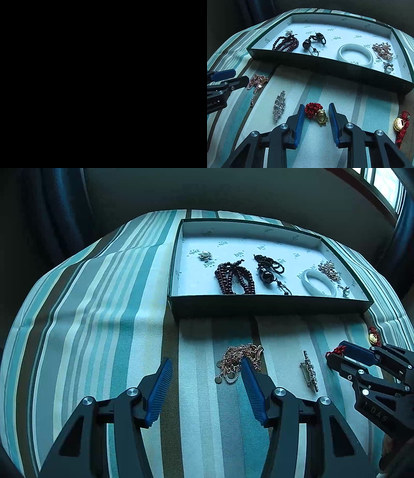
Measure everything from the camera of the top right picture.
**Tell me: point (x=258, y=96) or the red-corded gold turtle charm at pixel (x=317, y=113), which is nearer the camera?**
the red-corded gold turtle charm at pixel (x=317, y=113)

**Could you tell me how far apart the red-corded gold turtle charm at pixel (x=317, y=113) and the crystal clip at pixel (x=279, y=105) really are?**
approx. 0.053 meters

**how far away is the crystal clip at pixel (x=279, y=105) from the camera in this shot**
approx. 0.132 meters

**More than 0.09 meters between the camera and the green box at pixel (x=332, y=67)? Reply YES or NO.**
YES

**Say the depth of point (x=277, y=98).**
approx. 0.135 meters

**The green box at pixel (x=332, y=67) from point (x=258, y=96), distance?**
approx. 0.128 meters

